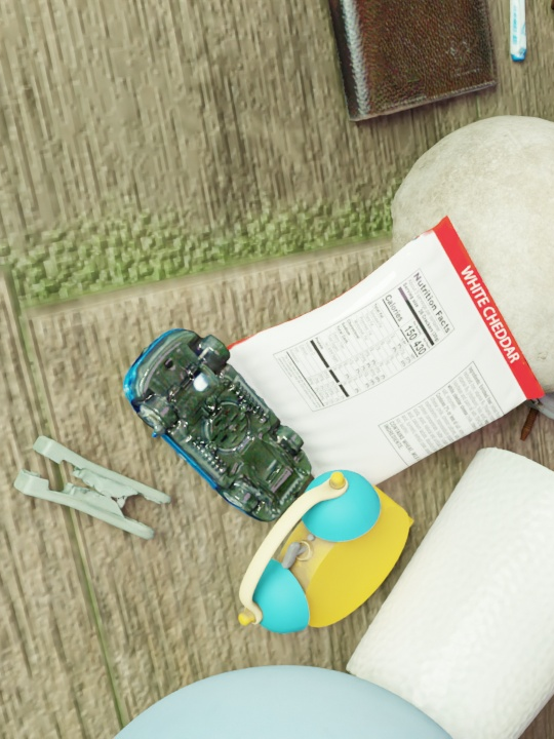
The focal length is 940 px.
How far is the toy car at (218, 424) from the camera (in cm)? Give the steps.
Edge pixels: (150, 344), (286, 508)
Physical size ≈ 11.1 cm
Apparent size = √((286 - 150)² + (508 - 344)²) = 213 px
Distance = focal length · physical size / apparent size = 940 · 11.1 / 213 = 49.0 cm
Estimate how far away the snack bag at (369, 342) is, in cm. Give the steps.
Edge pixels: (283, 425), (494, 300)
Physical size ≈ 13.9 cm
Apparent size = √((494 - 283)² + (425 - 300)²) = 245 px
Distance = focal length · physical size / apparent size = 940 · 13.9 / 245 = 53.3 cm
